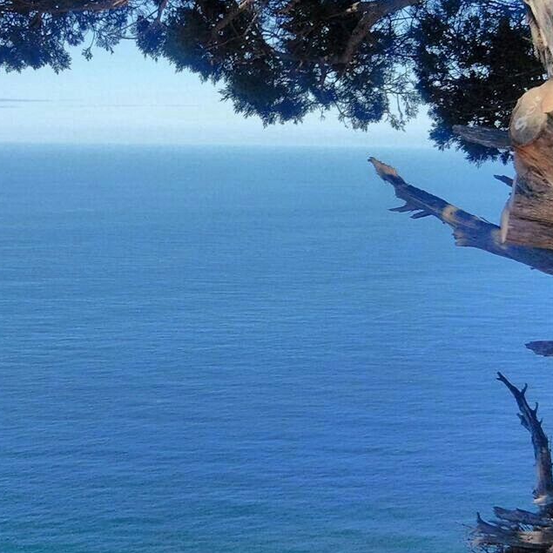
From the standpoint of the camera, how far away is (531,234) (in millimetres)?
2245

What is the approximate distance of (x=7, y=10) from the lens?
466 centimetres

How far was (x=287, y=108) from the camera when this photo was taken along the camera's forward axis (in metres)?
5.13

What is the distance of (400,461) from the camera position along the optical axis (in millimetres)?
12327

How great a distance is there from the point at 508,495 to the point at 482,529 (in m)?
8.89

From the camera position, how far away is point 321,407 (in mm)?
14376

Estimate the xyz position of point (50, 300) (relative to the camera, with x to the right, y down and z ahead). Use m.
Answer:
(-4.90, 0.53, 20.85)

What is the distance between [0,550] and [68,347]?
25.2 ft

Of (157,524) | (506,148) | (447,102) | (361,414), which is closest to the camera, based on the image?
(506,148)

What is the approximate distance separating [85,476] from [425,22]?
884cm

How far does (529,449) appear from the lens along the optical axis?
12.8 meters

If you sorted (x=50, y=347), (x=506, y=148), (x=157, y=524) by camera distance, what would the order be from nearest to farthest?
(x=506, y=148), (x=157, y=524), (x=50, y=347)

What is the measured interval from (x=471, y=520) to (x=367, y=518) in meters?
1.13

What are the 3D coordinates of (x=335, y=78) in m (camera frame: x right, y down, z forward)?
(0.31, -1.04, 5.03)

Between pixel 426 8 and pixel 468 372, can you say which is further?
pixel 468 372

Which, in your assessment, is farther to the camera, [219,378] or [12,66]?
[219,378]

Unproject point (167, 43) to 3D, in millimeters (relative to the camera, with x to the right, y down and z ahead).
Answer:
(-544, -1167, 4758)

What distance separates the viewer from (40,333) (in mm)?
18581

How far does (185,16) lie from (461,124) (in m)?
1.49

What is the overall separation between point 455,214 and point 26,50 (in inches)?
110

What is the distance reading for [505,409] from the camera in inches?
565

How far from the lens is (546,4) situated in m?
2.44
